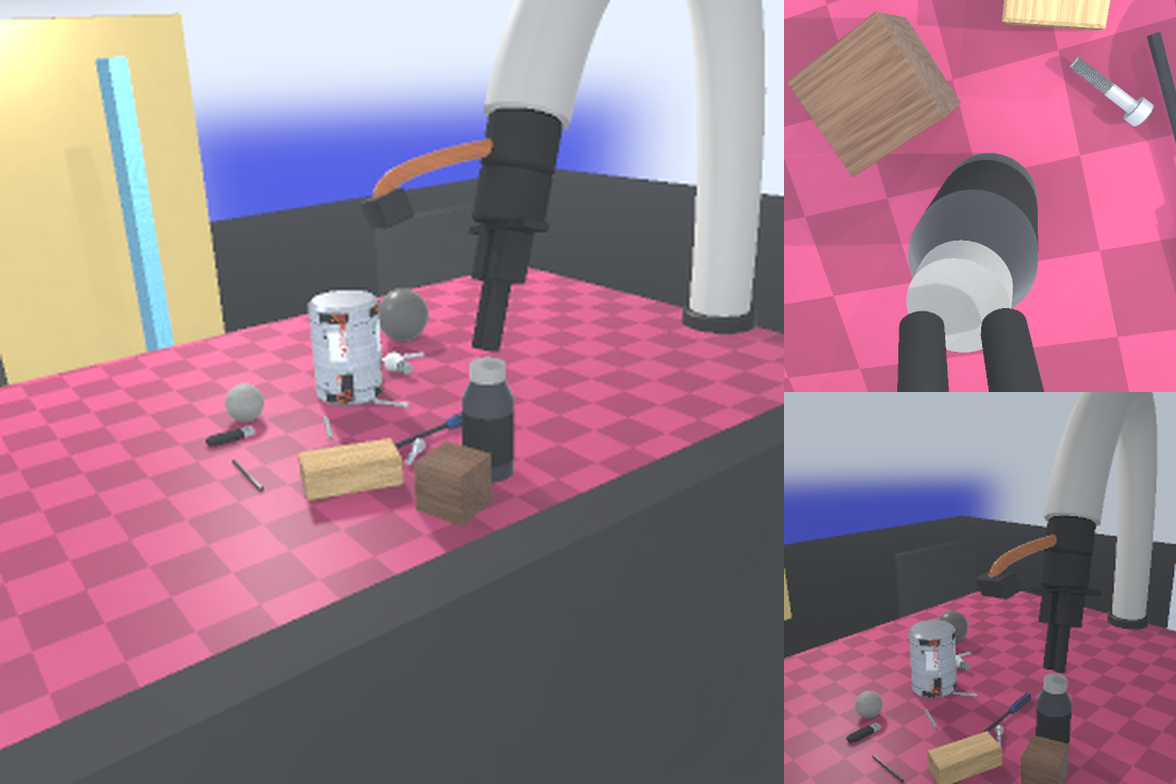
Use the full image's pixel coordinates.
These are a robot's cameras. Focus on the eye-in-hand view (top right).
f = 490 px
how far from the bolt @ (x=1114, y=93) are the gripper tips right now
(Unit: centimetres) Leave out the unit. 13
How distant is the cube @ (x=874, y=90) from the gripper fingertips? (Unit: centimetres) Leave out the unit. 10
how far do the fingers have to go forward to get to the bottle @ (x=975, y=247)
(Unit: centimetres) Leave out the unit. 2
